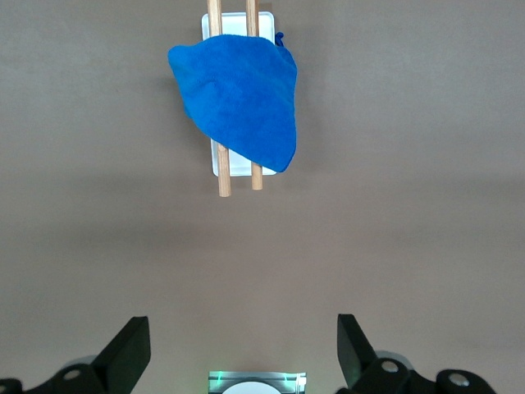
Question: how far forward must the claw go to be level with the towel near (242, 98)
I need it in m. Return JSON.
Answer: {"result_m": 0.213}

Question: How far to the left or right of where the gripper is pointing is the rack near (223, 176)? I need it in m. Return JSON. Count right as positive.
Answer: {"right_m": -0.042}

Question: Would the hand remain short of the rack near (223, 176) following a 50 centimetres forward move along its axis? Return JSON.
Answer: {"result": false}

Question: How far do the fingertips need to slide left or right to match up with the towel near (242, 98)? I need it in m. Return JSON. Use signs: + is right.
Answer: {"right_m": -0.016}

